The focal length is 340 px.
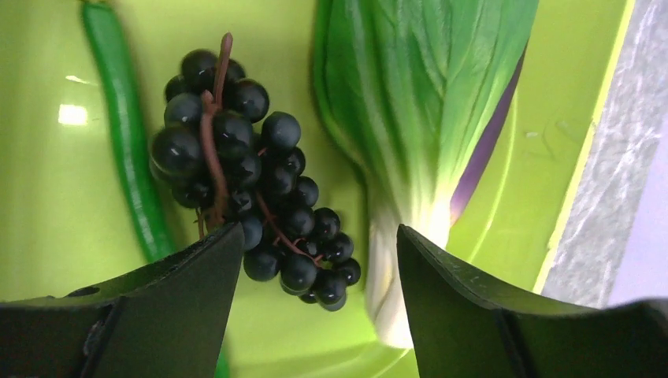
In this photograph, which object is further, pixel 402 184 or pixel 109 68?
pixel 402 184

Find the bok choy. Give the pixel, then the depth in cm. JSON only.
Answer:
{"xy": [417, 94], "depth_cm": 14.7}

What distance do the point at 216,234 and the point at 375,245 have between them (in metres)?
0.101

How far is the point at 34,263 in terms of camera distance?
138mm

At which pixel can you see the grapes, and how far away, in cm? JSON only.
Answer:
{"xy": [245, 174], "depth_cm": 13.0}

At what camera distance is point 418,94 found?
14.7 centimetres

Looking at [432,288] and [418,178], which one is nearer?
[432,288]

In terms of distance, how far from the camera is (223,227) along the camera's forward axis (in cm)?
13.2

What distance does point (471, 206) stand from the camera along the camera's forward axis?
0.763 ft

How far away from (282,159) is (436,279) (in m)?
0.086

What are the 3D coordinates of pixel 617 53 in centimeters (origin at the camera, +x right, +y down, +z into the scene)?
(16.0, -7.8, 18.9)

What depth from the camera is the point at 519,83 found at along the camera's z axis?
0.708 feet

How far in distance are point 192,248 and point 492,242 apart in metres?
0.189

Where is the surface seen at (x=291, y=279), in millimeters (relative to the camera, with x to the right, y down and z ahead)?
(-19, 40, 154)

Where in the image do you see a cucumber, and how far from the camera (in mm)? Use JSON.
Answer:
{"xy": [127, 157], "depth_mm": 137}

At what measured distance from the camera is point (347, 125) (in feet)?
0.548

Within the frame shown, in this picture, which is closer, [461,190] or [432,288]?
[432,288]

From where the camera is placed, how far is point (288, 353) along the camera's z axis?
21.6 cm

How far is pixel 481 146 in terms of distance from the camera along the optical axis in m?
0.207

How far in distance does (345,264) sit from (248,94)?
94 millimetres

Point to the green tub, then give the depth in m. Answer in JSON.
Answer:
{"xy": [48, 198], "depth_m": 0.136}
